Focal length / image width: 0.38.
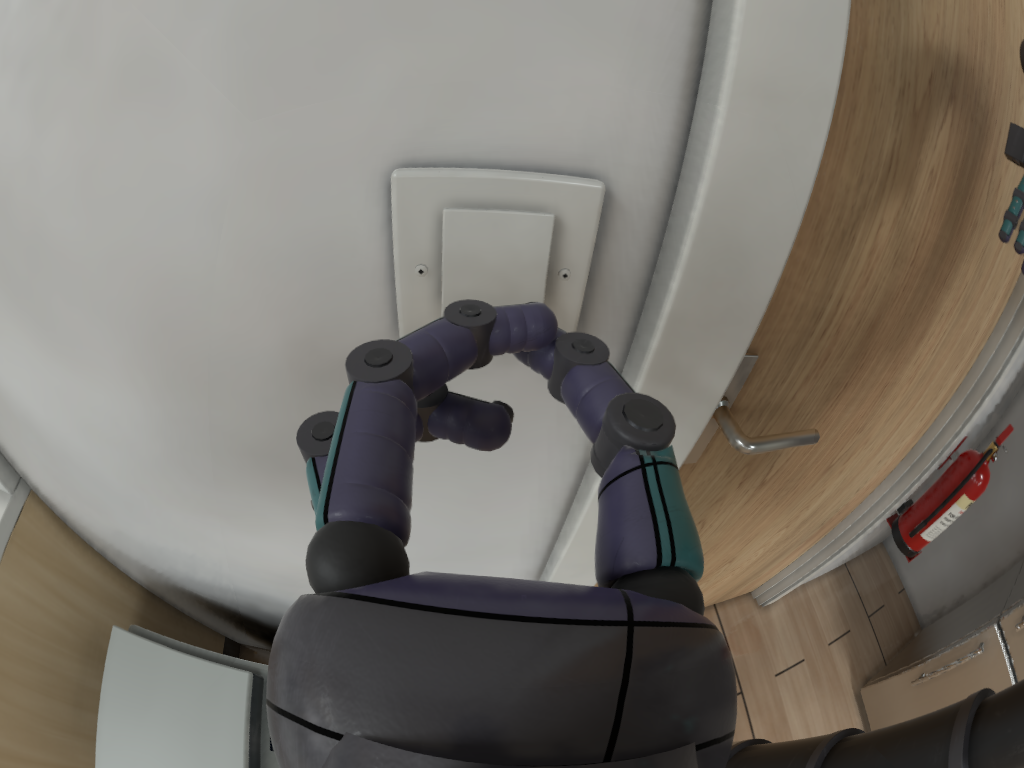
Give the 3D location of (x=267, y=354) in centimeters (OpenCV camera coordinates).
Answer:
(-13.3, -1.6, 18.2)

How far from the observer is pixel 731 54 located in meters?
0.091

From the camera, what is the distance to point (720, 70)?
0.099 metres

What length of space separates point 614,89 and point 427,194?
3.41 inches

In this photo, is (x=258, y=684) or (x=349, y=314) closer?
(x=349, y=314)

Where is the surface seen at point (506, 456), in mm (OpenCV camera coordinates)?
(-4, 49, 259)

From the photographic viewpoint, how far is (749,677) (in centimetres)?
86.2

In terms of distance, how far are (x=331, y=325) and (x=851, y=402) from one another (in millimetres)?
584

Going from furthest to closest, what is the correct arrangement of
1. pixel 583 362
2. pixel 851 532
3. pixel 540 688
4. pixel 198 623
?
1. pixel 851 532
2. pixel 198 623
3. pixel 583 362
4. pixel 540 688

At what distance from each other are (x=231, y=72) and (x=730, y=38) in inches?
7.65

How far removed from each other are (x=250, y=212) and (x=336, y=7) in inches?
3.72

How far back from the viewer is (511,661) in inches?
1.02

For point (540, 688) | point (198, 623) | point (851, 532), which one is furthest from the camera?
point (851, 532)

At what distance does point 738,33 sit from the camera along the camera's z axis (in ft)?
0.275

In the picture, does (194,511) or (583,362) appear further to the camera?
(194,511)

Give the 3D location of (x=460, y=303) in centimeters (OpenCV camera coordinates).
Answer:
(-1.1, -1.7, 7.8)

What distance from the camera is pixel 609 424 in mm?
65

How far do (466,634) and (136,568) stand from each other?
0.860 metres

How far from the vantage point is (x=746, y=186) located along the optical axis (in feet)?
0.418

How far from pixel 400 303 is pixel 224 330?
0.346ft

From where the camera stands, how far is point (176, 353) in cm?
17.0

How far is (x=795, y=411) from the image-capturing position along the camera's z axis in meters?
0.366

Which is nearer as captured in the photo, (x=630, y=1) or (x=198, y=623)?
(x=630, y=1)
